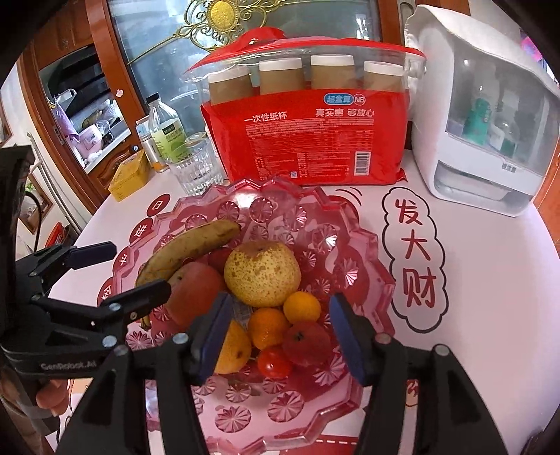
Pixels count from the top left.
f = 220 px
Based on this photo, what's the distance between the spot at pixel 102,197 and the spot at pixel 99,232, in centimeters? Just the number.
88.9
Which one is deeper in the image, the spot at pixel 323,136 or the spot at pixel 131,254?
spot at pixel 323,136
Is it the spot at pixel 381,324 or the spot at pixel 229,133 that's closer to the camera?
spot at pixel 381,324
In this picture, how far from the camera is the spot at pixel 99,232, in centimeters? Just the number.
38.0
